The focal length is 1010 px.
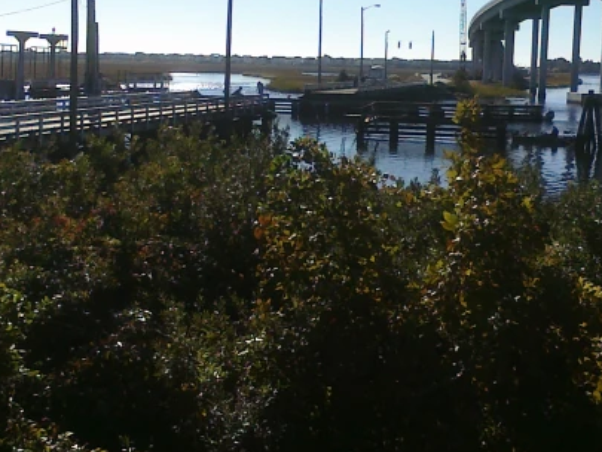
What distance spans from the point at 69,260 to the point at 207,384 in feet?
11.2

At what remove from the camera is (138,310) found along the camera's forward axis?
9.09 metres

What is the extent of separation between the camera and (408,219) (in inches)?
418

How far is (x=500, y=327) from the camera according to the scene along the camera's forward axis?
6.66 m

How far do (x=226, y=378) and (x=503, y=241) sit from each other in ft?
8.17

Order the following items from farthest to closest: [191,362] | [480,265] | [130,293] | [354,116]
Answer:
[354,116], [130,293], [191,362], [480,265]

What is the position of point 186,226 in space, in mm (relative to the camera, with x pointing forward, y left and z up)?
(12565, 1432, -8)

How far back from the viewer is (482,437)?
664 centimetres

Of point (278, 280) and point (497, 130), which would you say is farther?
point (497, 130)

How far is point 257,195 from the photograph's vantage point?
12.6 metres

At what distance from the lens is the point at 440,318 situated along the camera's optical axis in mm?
7074

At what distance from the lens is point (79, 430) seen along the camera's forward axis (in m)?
7.73

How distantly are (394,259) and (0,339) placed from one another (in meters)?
2.98

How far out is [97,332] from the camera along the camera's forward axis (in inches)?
368

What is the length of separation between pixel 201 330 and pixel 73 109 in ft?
58.7

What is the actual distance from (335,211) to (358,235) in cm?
24

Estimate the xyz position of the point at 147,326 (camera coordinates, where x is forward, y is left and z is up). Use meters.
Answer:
(8.66, 1.31, -0.86)

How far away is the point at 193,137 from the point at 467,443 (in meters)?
14.0

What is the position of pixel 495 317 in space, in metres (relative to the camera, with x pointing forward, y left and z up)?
(6.69, -1.27, -0.59)

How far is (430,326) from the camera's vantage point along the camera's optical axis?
712cm

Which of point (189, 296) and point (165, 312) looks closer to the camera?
point (165, 312)

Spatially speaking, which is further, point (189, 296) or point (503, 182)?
point (189, 296)

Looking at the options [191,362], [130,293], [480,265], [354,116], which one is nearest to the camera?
[480,265]
